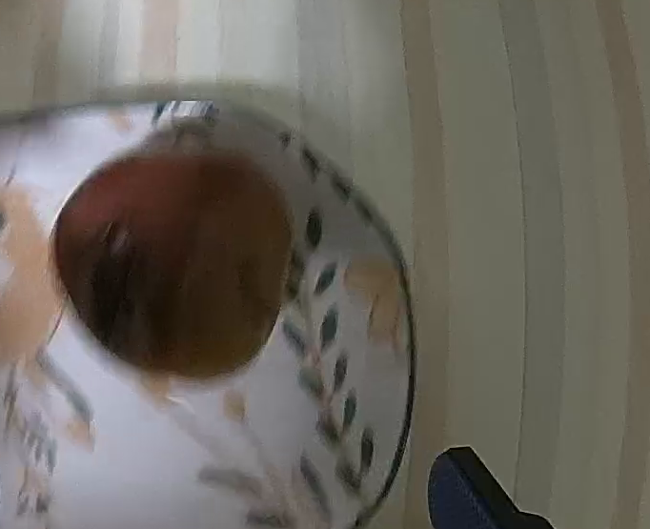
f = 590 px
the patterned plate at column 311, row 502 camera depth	0.17 meters
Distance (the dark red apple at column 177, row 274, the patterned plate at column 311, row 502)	0.09 meters
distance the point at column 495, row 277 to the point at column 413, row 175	0.04 meters
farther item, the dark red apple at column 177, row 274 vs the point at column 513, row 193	the point at column 513, row 193
